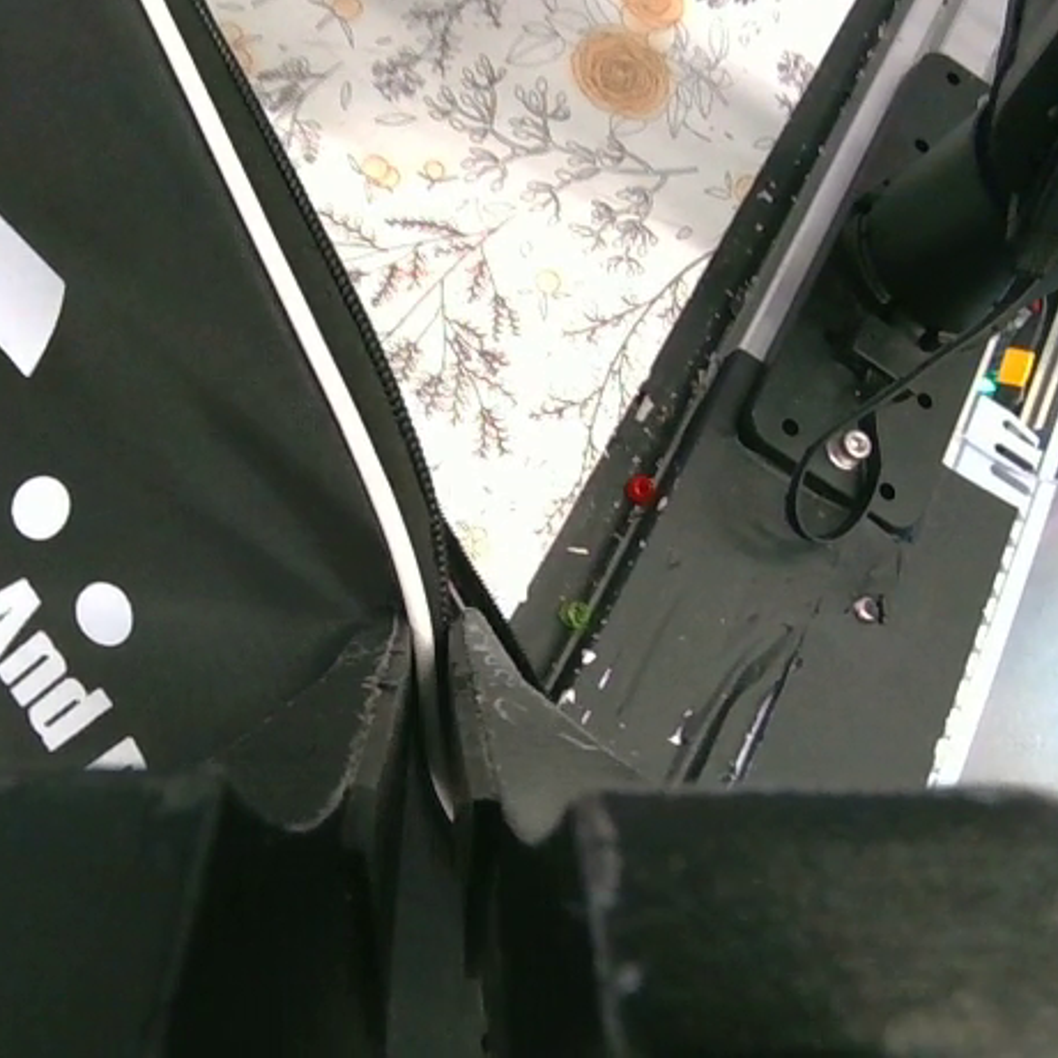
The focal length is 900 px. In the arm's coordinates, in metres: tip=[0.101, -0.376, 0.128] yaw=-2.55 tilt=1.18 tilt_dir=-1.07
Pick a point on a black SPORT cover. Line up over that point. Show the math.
Black SPORT cover: at (63, 472)
Where the gripper would land: (426, 630)
Gap right in the image ≈ -0.066 m
Gap up in the image ≈ 0.034 m
Image right, in the arm's axes = (cos(yaw), sin(yaw)) = (cos(-2.55), sin(-2.55)) = (-0.830, -0.558)
Image up, in the arm's axes = (-sin(yaw), cos(yaw)) = (0.558, -0.830)
Move = gap right × image right + gap up × image up = -0.066 × (-0.830, -0.558) + 0.034 × (0.558, -0.830) = (0.074, 0.009) m
New position = tip + move = (0.101, -0.376) + (0.074, 0.009) = (0.175, -0.367) m
Length of the move = √(0.074² + 0.009²) = 0.075 m
Lined up before moving (within 0.02 m)? 0.075 ≥ 0.02, so no
